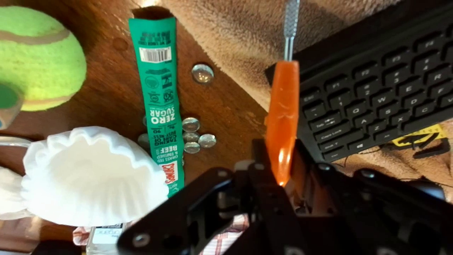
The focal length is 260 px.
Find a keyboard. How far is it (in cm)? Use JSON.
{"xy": [368, 95], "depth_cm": 18.8}
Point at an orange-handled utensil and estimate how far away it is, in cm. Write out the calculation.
Position in the image: (286, 89)
Edge pixels: (271, 90), (299, 93)
Apparent span = sqrt((299 - 271)^2 + (93 - 90)^2) = 28 px
Actual span ≈ 1.6 cm
Depth = focal length * actual span / apparent span = 260 * 1.6 / 28 = 14.9 cm
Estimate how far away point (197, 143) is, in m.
0.29
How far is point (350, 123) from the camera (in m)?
0.21
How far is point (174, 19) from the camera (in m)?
0.18
